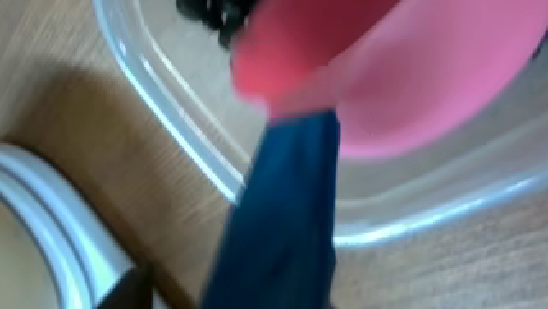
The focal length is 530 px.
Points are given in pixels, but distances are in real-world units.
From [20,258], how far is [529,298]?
24.2 centimetres

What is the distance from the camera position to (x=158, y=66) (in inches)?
6.01

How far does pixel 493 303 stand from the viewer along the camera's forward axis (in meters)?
0.219

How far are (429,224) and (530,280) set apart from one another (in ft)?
0.323

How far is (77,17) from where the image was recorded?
25.8cm

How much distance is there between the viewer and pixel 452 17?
97 mm

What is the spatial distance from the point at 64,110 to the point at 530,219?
238 mm

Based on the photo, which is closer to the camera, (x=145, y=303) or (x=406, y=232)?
(x=145, y=303)

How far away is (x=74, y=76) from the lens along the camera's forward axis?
0.921 feet

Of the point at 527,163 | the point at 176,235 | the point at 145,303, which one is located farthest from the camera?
the point at 176,235

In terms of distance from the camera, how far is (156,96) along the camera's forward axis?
0.153 metres

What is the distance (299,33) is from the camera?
0.107m

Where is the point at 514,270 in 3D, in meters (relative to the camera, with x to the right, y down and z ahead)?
(0.086, 0.041, 0.208)

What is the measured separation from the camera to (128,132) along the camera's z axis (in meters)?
0.279

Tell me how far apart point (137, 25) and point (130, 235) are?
0.198 metres

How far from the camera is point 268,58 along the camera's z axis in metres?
0.111

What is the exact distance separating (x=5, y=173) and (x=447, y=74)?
28.3cm

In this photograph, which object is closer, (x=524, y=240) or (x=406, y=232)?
(x=406, y=232)

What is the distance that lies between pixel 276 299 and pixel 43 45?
26.3 cm

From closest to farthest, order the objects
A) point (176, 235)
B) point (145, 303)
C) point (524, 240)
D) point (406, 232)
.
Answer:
point (145, 303)
point (406, 232)
point (524, 240)
point (176, 235)

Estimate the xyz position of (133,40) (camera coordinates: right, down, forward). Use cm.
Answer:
(-4.1, -3.3, 14.9)

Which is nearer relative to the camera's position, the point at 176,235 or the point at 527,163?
the point at 527,163

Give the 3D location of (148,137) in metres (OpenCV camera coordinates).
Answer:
(-0.066, -0.009, 0.273)
